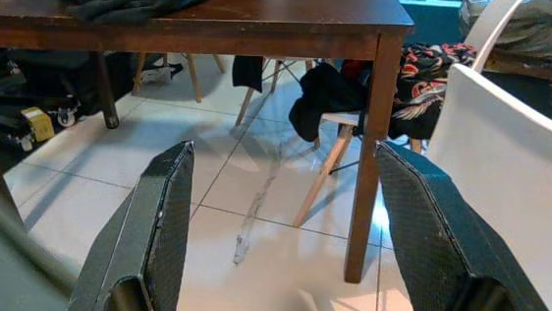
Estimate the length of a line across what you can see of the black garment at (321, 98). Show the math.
Actual span ≈ 17.3 cm
Opposite edges: (289, 119), (347, 82)
Apparent span = √((347 - 289)² + (119 - 82)²) = 69 px
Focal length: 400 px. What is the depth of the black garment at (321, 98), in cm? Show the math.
Depth = focal length · actual span / apparent span = 400 · 17.3 / 69 = 100.3 cm
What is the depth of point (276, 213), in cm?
123.3
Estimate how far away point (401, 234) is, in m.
0.095
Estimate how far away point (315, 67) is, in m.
1.114
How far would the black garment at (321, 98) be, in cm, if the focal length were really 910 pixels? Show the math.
Depth = focal length · actual span / apparent span = 910 · 17.3 / 69 = 228.2 cm
